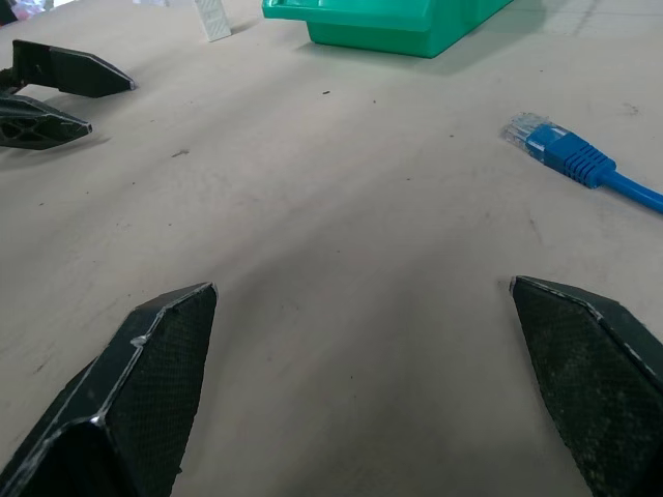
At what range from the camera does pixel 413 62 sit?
0.212 meters

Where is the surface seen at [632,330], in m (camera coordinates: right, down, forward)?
(0.050, 0.014, 0.067)

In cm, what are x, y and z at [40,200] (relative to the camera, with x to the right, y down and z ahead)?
(-13.4, -2.3, 19.0)

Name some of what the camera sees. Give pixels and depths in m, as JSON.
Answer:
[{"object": "plug", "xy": [541, 141], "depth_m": 0.134}]

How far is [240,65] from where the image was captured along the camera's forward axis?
0.869 feet

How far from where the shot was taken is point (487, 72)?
0.623 feet

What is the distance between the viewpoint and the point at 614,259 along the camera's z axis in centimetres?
10.6

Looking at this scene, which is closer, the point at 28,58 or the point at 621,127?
the point at 621,127

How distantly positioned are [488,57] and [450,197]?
110 mm

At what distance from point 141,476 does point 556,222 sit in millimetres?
119

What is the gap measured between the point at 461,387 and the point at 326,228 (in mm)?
66

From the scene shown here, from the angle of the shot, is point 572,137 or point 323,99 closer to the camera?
point 572,137

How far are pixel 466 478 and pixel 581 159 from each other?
0.099 metres

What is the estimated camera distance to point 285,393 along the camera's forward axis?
0.097 meters

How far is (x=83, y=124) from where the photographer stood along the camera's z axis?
0.217 meters

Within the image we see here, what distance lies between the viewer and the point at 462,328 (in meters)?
0.101

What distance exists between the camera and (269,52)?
271 mm

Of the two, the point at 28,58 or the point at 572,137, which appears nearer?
the point at 572,137
